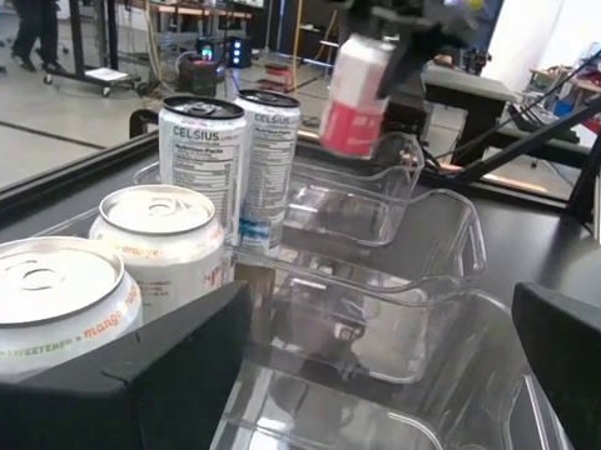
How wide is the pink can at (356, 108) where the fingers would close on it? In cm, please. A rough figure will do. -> Roughly 6 centimetres.
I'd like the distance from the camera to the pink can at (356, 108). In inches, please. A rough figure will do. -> Roughly 16 inches from the viewpoint.
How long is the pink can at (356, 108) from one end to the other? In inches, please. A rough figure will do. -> Best guess, 5 inches.
